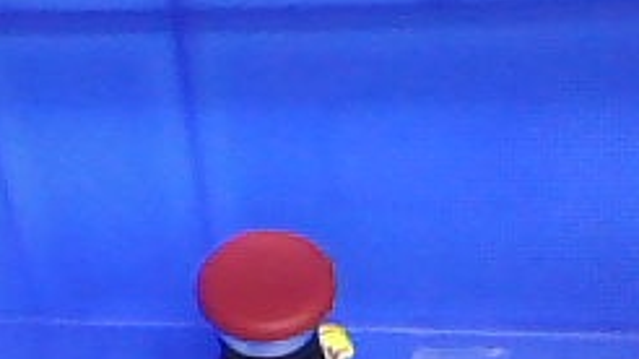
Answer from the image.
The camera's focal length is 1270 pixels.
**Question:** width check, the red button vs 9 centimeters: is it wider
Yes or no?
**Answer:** no

